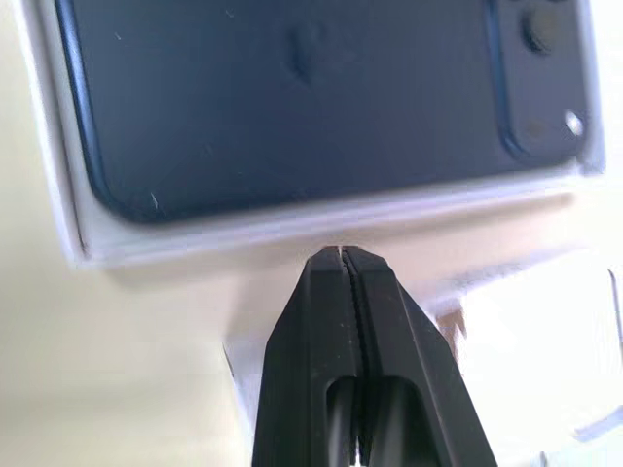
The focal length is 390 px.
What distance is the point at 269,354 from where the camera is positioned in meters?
0.065

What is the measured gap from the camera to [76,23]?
9.4 cm

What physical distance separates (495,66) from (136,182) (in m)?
0.130

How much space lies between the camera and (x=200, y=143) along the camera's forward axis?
0.105 m

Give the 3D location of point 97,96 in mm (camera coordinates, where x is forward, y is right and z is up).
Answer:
(98, -54, 35)

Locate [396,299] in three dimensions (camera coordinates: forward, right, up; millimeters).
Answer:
(69, 16, -12)

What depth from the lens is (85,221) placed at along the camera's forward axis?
0.106 m

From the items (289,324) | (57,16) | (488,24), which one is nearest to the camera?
(289,324)

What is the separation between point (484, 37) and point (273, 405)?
0.467ft

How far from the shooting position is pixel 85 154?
98 mm

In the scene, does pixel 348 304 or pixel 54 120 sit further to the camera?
pixel 54 120

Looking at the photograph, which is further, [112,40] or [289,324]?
[112,40]

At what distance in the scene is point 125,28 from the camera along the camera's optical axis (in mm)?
97

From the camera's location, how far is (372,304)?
6.7 centimetres

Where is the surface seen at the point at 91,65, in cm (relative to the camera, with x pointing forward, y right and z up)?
(9.7, -5.5, 4.3)

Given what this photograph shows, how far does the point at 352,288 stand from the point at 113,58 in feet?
0.278

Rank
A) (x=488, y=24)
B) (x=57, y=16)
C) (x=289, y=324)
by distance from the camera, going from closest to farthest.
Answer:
1. (x=289, y=324)
2. (x=57, y=16)
3. (x=488, y=24)

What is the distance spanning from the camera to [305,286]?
7.3 centimetres

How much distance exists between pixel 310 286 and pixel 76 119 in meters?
0.077

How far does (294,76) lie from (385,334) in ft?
0.267

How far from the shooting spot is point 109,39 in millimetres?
97

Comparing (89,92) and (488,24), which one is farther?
(488,24)
